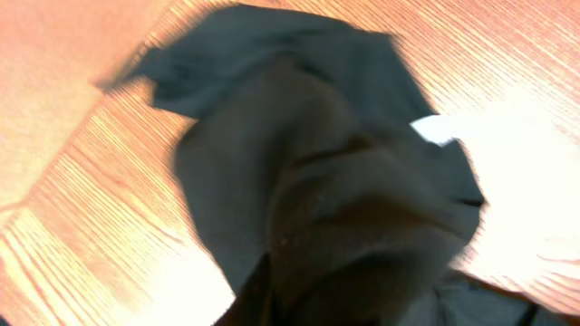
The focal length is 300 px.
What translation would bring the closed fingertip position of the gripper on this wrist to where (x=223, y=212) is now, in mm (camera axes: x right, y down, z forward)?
(-77, 22, 243)

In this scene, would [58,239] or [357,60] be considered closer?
[357,60]

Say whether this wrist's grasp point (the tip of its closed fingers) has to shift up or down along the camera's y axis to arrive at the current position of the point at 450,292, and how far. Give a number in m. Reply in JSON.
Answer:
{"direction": "down", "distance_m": 0.097}

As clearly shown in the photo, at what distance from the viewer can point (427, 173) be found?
0.296 m

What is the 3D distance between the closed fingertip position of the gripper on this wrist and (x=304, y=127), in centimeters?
20.9

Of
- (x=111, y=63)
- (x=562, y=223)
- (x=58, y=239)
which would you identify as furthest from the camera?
(x=58, y=239)

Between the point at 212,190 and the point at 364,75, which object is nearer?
the point at 364,75

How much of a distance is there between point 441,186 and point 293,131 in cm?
16.1

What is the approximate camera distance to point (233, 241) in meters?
0.339

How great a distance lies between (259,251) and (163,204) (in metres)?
0.133

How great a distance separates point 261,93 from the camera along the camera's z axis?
316 mm

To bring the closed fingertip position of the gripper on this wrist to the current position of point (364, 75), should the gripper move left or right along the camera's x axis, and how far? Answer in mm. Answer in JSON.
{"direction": "right", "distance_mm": 77}

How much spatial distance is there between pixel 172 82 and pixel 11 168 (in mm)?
246

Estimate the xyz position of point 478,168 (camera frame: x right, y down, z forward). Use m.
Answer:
(0.193, 0.005, 0.301)

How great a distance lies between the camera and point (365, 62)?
1.009ft

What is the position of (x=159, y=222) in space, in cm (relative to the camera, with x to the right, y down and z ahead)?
(-16.1, 7.2, 36.0)

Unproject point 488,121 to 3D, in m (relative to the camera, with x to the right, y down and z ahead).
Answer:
(0.201, -0.043, 0.297)

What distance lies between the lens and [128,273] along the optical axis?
371 millimetres

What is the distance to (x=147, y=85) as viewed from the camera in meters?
0.350

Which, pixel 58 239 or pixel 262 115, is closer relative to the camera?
pixel 262 115

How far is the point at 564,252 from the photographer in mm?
294

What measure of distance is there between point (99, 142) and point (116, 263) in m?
0.155

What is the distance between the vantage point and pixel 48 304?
0.392m

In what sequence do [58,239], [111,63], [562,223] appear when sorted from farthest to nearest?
[58,239], [111,63], [562,223]

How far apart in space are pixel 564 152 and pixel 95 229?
0.537 m

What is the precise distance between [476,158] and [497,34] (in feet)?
0.413

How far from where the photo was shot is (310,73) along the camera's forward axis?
30.8 cm
